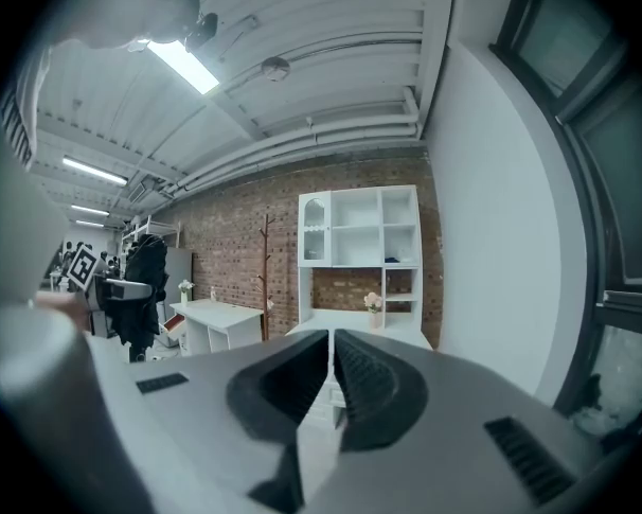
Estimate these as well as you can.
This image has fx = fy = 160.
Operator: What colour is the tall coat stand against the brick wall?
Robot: Reddish brown
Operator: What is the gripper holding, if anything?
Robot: Nothing
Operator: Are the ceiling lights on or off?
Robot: The ceiling lights are on.
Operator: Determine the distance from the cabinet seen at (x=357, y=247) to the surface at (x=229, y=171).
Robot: 2.00 meters
